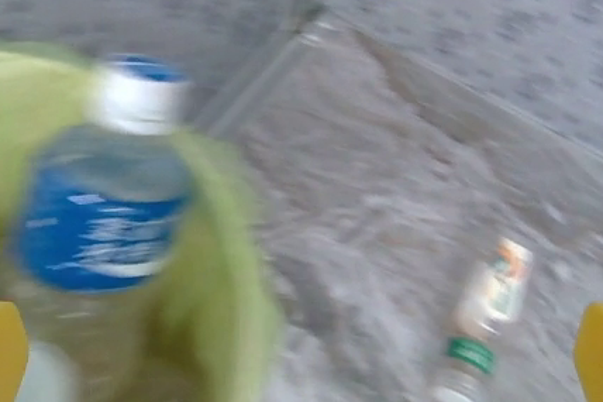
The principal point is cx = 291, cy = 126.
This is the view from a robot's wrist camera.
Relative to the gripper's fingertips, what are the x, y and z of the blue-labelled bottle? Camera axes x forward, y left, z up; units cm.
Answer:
[11.5, 6.9, 1.4]
